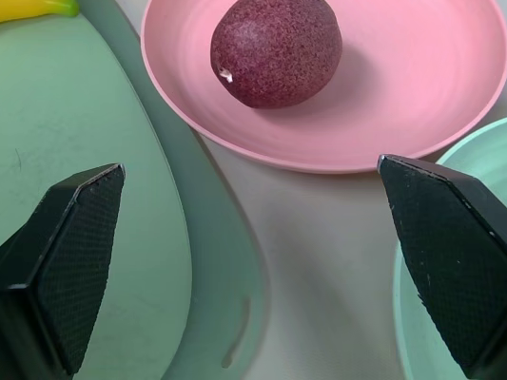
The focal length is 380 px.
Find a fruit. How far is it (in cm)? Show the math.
Location: (276, 47)
Opposite edges: (228, 89), (326, 4)
Size in the image = √((326 - 228)² + (89 - 4)²) = 130 px
True size ≈ 6.1 cm
Distance from the camera = focal length × true size / size in the image = 380 × 6.1 / 130 = 17.8 cm
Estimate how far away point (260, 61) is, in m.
0.17
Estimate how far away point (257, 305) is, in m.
0.15
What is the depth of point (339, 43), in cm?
18.5
